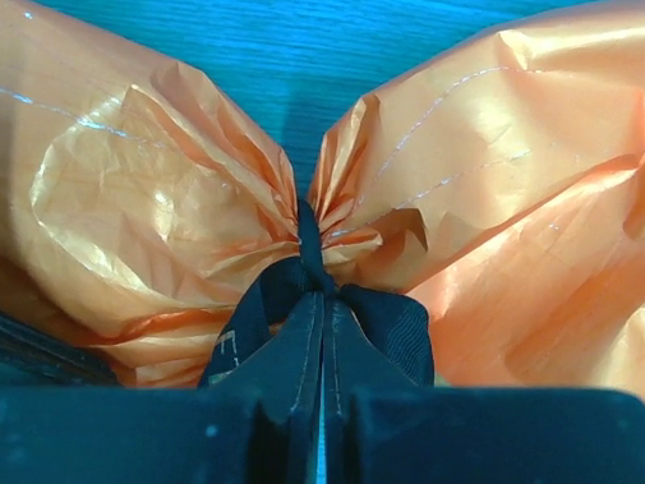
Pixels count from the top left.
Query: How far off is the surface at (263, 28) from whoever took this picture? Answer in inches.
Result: The surface at (263, 28) sits about 7.1 inches away.
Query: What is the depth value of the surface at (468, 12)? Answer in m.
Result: Looks like 0.185 metres.
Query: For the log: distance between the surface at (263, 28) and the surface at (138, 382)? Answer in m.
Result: The distance is about 0.128 metres.
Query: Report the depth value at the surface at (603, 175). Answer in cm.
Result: 15.0 centimetres, roughly.
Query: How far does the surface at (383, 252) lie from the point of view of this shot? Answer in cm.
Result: It's 14.2 centimetres away.
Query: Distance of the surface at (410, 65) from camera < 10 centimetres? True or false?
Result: false
